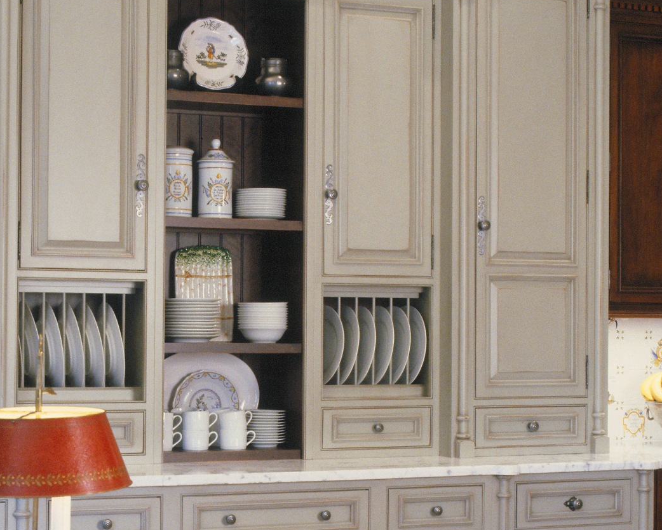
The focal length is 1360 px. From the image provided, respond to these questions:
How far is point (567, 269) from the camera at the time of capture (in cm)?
461

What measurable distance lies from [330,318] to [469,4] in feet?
3.61

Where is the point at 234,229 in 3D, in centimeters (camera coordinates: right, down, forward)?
(-31, -11, 428)

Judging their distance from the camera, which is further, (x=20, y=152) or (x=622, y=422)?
(x=622, y=422)

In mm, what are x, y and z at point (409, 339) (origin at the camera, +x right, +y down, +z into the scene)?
(257, 247, 4524)

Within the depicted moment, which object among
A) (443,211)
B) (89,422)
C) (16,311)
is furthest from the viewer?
(443,211)

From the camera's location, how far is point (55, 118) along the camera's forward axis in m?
3.97

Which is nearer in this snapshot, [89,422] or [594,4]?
[89,422]

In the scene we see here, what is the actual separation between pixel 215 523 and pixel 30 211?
3.47 ft

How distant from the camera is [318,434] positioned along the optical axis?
4310 mm

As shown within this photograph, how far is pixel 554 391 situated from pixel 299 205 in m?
1.05

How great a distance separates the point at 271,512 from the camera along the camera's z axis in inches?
157

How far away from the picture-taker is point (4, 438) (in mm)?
2175

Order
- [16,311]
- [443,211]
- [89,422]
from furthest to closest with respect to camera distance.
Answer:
[443,211], [16,311], [89,422]

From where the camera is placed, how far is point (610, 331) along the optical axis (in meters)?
5.32

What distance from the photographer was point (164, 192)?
4.12 meters

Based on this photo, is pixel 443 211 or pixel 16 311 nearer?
pixel 16 311

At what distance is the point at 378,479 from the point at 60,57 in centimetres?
158

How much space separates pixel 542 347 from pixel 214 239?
1.14 meters

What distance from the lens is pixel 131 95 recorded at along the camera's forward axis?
4075mm

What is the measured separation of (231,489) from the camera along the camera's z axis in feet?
12.9

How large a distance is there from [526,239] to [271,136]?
91 centimetres

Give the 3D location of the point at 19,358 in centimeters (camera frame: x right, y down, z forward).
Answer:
(-91, 27, 391)
